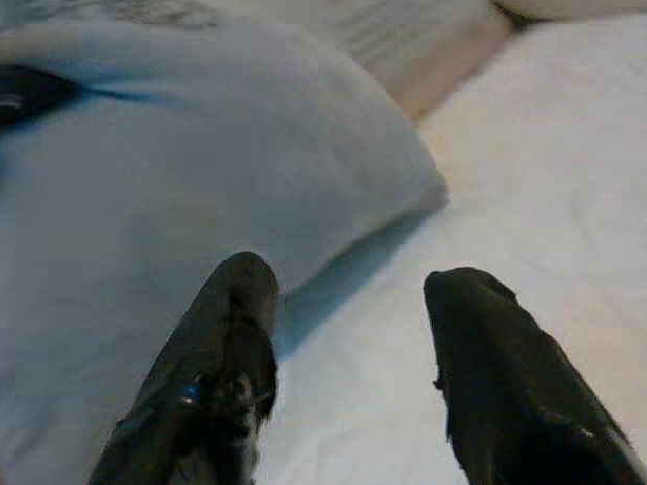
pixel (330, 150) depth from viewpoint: 31.4 cm
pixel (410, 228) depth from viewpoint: 41.4 cm
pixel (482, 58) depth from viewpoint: 79.4 cm
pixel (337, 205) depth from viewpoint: 32.2 cm
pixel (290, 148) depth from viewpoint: 28.5 cm
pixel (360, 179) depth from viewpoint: 34.3 cm
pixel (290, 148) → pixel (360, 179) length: 7.9 cm
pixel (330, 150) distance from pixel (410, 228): 13.8 cm
